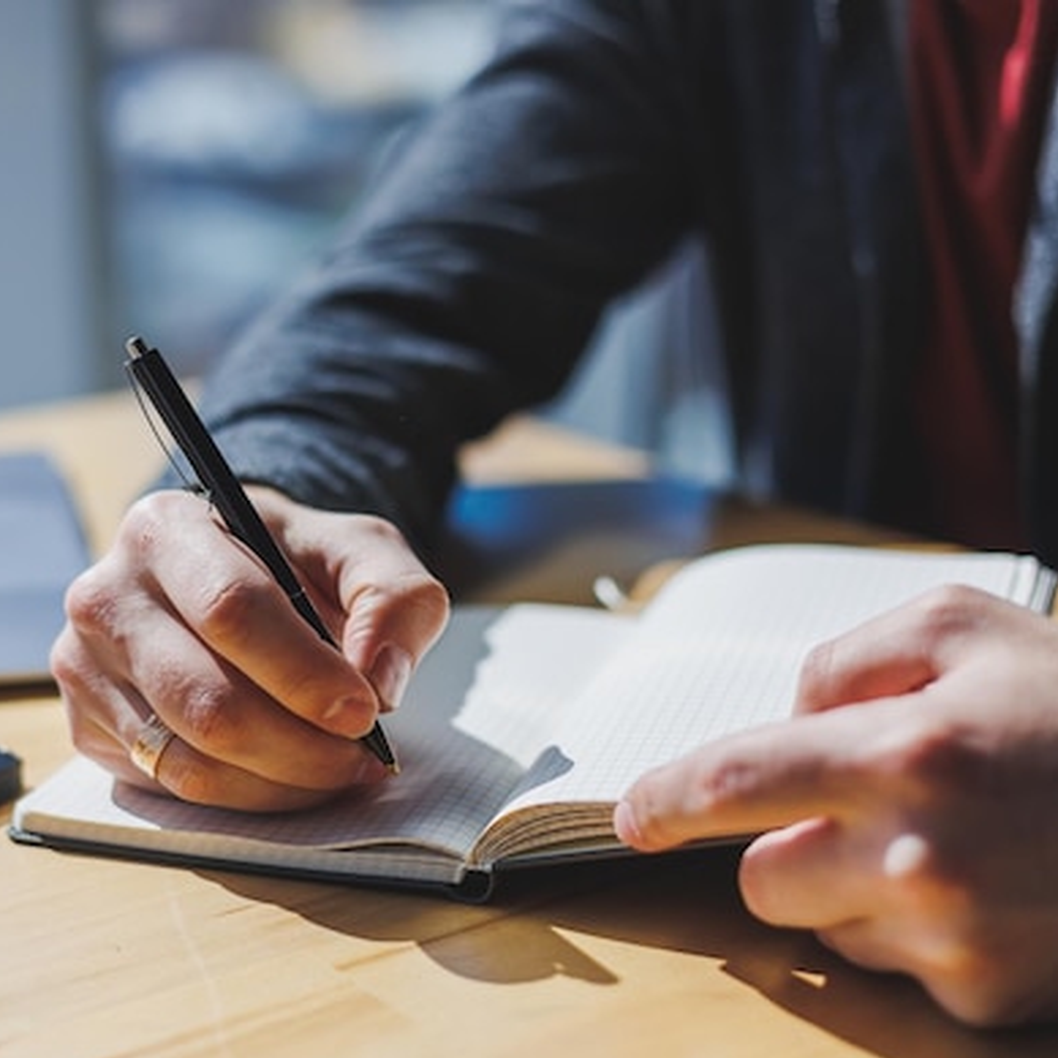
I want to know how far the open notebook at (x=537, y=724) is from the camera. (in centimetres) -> 70.3 centimetres.
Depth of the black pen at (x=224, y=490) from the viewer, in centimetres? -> 67.3 centimetres.
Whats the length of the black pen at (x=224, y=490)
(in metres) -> 0.122 metres.
